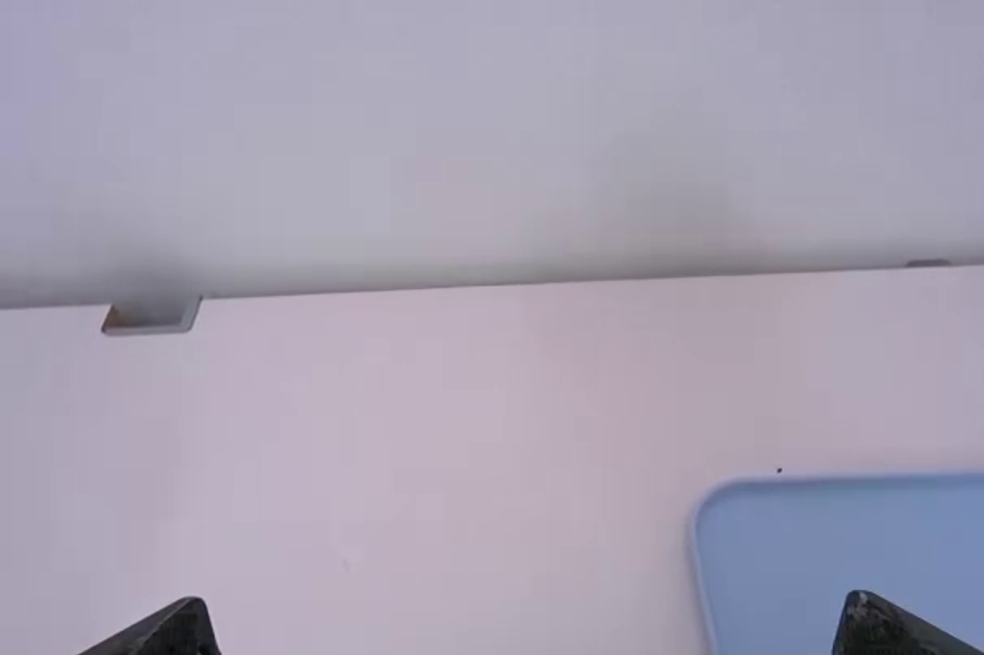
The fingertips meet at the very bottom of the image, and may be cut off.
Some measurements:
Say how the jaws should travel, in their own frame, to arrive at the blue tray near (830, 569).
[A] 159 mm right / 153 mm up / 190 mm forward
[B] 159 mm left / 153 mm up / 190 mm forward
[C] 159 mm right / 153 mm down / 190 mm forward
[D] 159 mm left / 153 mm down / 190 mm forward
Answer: C
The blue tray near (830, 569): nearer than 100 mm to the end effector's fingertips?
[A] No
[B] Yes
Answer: A
